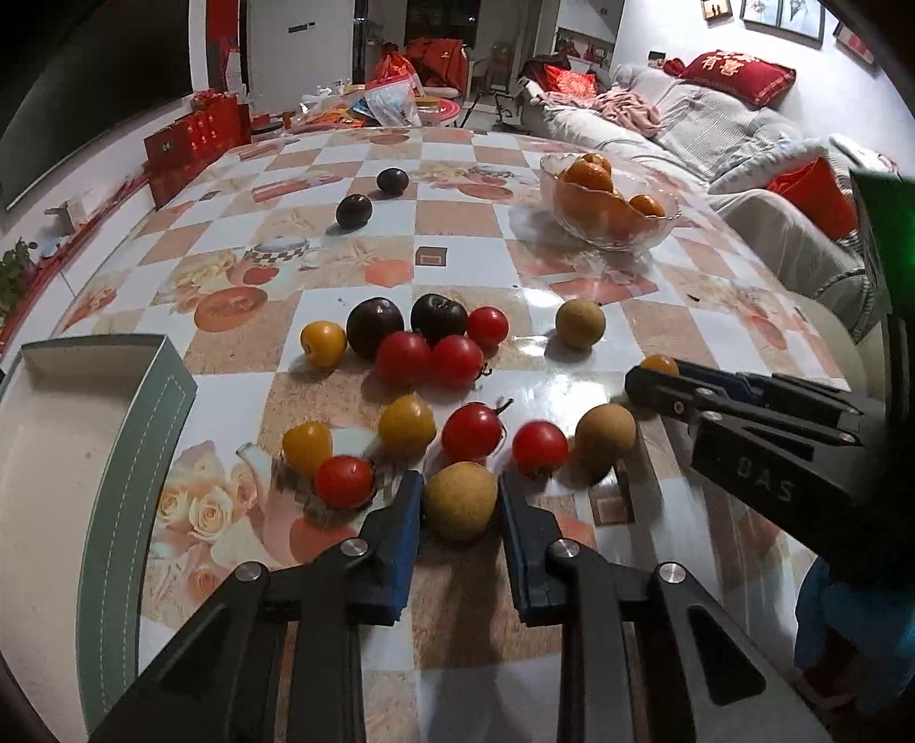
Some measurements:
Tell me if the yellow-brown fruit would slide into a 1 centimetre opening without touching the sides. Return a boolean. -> False
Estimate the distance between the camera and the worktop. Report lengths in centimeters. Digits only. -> 8.7
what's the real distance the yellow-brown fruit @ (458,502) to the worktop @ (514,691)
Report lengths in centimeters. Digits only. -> 7.3
